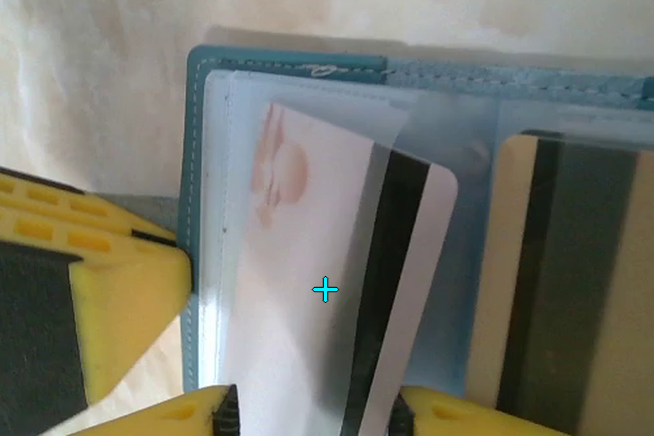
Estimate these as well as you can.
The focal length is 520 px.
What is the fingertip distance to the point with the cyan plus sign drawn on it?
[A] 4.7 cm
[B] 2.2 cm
[B] 2.2 cm
